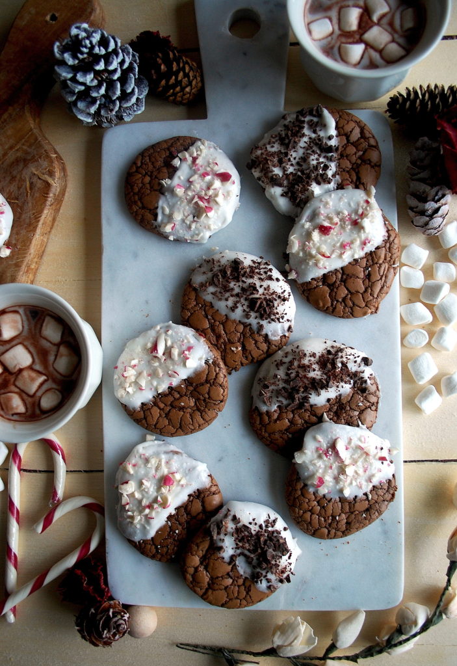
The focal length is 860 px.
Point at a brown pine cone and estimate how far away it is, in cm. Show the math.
Pixel: (166, 67)
Endpoints: (138, 35), (193, 99)
Span in pixels = sqrt((193 - 138)^2 + (99 - 35)^2) = 84 px
True span: about 5.1 cm
Distance = focal length * true span / span in pixels = 860 * 5.1 / 84 = 52.2 cm
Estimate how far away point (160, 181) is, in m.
0.525
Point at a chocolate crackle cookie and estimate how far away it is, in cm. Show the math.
Pixel: (314, 157)
Endpoints: (253, 175), (376, 139)
Span in pixels = sqrt((376 - 253)^2 + (175 - 139)^2) = 128 px
True span: about 7.7 cm
Distance = focal length * true span / span in pixels = 860 * 7.7 / 128 = 51.7 cm
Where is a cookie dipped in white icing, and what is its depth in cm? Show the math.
Pixel: (309, 373)
Endpoints: (253, 388), (370, 359)
Span in pixels = sqrt((370 - 253)^2 + (388 - 359)^2) = 121 px
True span: about 7.2 cm
Distance = focal length * true span / span in pixels = 860 * 7.2 / 121 = 51.2 cm
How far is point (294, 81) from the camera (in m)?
0.542
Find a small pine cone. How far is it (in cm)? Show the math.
Pixel: (99, 77)
Endpoints: (69, 28), (125, 119)
Span in pixels = sqrt((125 - 69)^2 + (119 - 28)^2) = 107 px
True span: about 6.2 cm
Distance = focal length * true span / span in pixels = 860 * 6.2 / 107 = 49.8 cm
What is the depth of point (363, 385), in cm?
51.1
